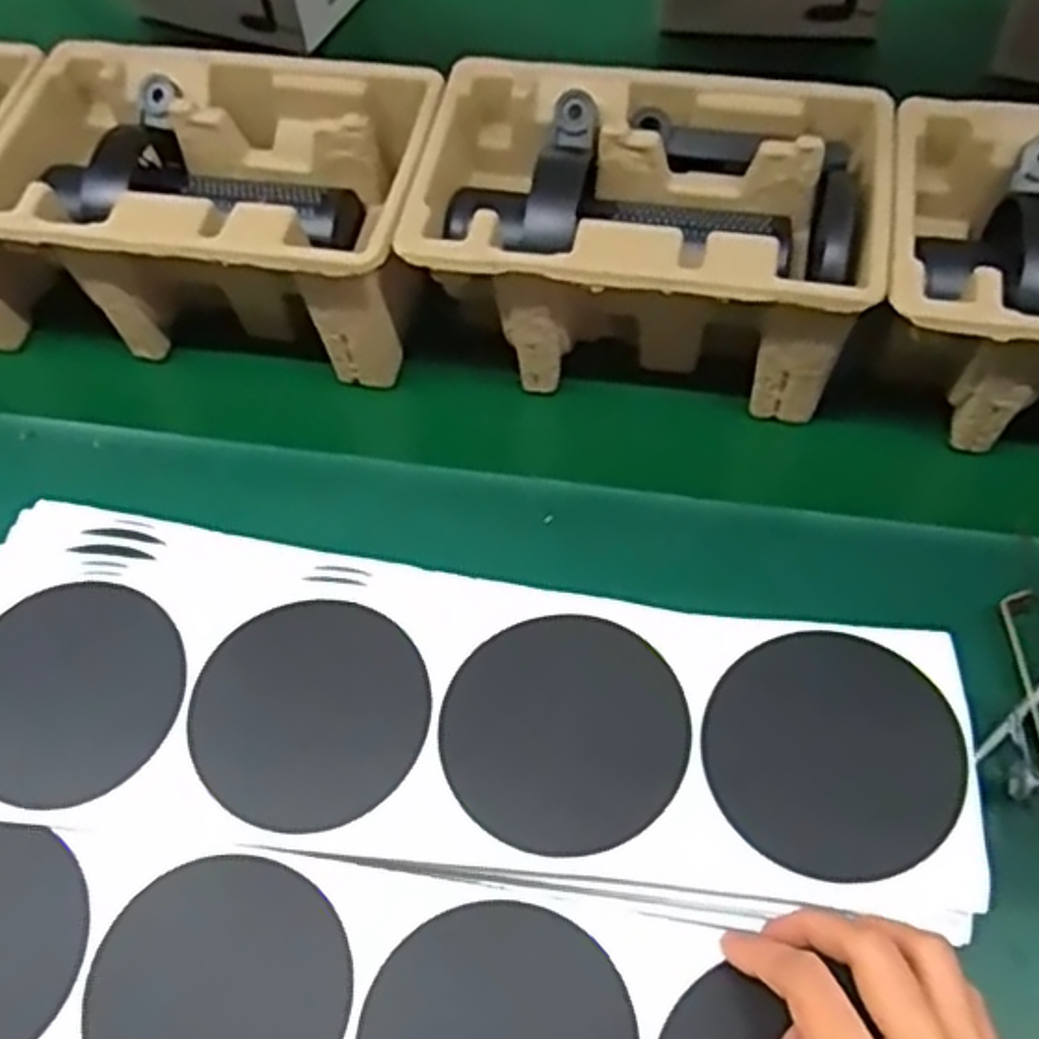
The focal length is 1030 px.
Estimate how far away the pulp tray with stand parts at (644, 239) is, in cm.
54.2
